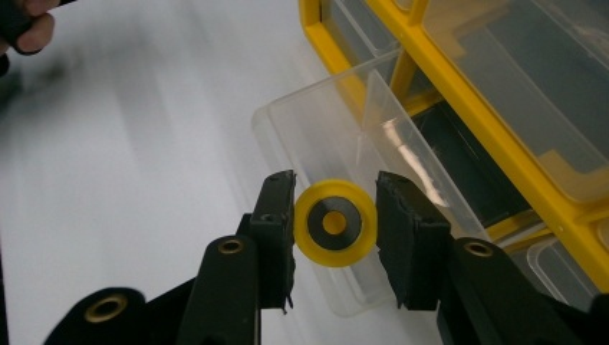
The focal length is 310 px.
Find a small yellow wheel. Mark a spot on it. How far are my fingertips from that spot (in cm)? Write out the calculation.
Where the fingertips would meet: at (328, 190), depth ≈ 11.2 cm
Small yellow wheel: at (335, 210), depth ≈ 8.7 cm
Ahead = object depth - fingertip depth = 8.7 - 11.2 = -2.5 cm
Right of the fingertips ≈ 0.0 cm
Down from the fingertips ≈ 0.4 cm
Straight-line distance = √(ahead² + right² + down²) = √((-2.5)² + 0.0² + 0.4²) = 2.5 cm
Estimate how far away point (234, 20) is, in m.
0.344
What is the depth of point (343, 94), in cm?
19.9
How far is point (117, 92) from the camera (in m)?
0.317
